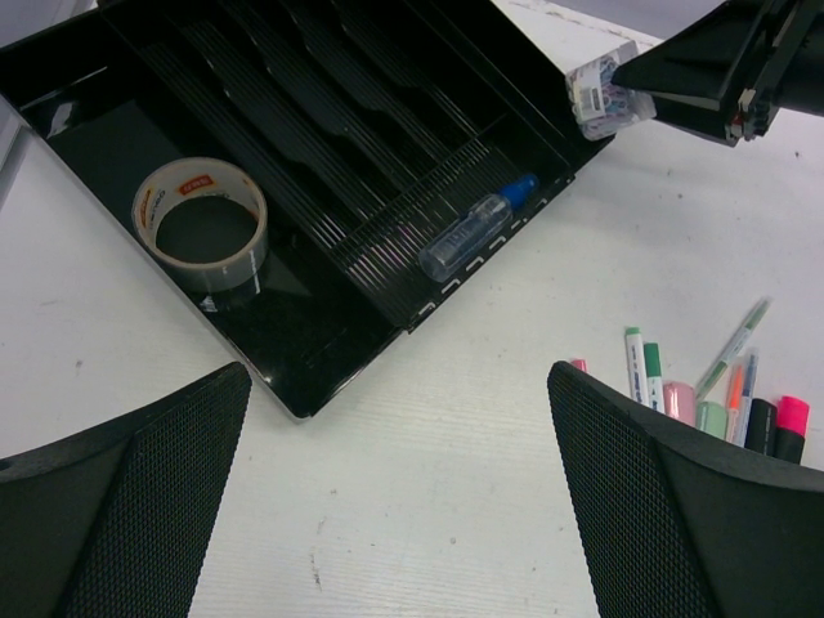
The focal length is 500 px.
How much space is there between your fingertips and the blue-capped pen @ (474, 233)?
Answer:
I'd put it at 268 mm.
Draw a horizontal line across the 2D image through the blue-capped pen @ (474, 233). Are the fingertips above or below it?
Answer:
The fingertips appear below the blue-capped pen @ (474, 233) in the 2D image.
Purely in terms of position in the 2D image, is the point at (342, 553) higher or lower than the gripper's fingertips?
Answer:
In the 2D image, the point at (342, 553) appears lower than the gripper's fingertips.
